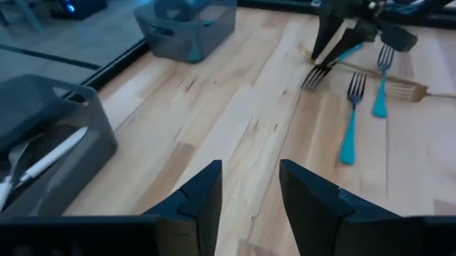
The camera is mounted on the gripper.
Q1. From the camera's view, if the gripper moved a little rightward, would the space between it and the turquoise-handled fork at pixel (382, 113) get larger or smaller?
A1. smaller

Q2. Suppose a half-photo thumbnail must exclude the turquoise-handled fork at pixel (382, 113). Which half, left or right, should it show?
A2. left

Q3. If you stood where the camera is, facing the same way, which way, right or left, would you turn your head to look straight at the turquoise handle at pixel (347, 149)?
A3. right

